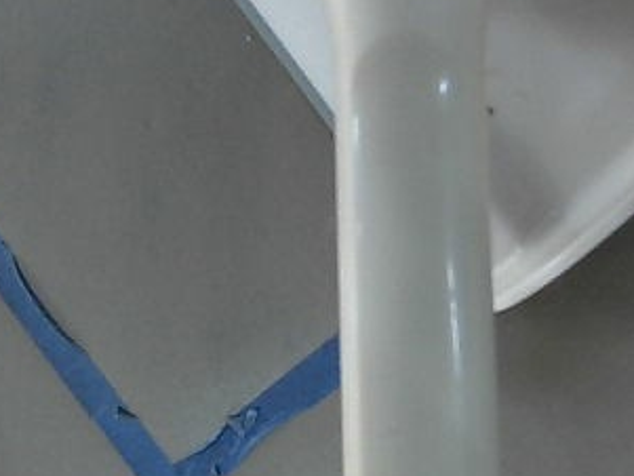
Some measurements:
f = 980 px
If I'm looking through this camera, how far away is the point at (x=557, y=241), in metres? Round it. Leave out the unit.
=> 0.21
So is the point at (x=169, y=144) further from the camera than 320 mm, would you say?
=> no
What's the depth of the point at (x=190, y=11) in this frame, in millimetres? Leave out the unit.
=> 227
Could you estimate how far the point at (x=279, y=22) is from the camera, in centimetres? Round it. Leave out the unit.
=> 22
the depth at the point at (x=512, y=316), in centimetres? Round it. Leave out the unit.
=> 21
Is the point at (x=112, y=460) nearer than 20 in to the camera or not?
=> yes
